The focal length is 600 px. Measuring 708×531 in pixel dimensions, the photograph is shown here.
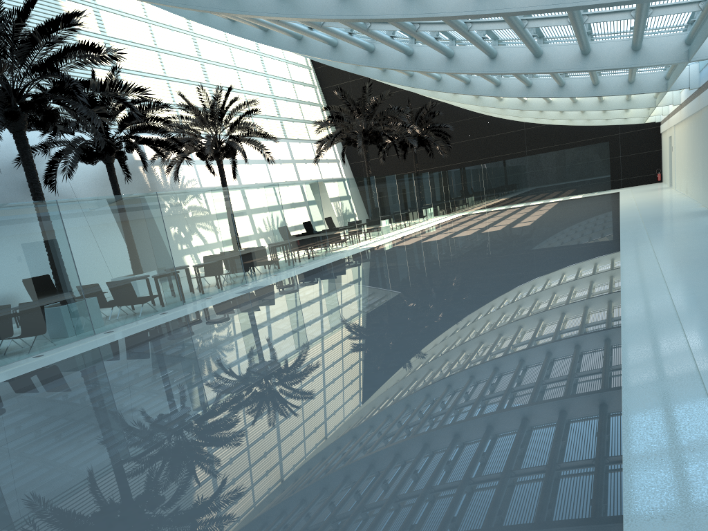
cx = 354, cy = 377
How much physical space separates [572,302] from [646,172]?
31336 mm

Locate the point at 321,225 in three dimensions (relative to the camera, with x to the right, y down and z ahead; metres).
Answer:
(-1.17, -5.42, 21.39)

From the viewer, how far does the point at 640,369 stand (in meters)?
5.10

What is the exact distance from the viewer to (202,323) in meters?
11.5

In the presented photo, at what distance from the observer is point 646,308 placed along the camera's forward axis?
7.05 m

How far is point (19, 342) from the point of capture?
10604 millimetres

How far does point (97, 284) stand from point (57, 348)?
1.66m

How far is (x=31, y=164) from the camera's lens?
477 inches

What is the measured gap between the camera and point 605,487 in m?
3.38

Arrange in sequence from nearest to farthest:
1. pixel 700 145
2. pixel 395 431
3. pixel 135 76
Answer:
1. pixel 395 431
2. pixel 700 145
3. pixel 135 76

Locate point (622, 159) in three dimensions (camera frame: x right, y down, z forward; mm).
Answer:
(15349, -12474, 34444)

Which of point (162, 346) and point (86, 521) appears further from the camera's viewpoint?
point (162, 346)

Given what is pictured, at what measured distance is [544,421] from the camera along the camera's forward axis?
4.40 m

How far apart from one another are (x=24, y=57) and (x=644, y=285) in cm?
1157

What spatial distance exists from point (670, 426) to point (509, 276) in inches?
295

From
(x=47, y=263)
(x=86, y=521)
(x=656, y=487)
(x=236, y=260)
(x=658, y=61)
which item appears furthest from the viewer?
(x=236, y=260)

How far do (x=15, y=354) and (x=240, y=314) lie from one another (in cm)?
402

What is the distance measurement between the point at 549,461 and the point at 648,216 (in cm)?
1590

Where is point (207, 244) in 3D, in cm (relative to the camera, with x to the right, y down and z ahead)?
(-376, -343, 1550)

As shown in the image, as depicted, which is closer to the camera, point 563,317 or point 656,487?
point 656,487

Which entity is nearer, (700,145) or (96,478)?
(96,478)

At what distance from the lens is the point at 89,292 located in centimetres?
1203

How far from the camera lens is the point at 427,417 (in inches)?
191
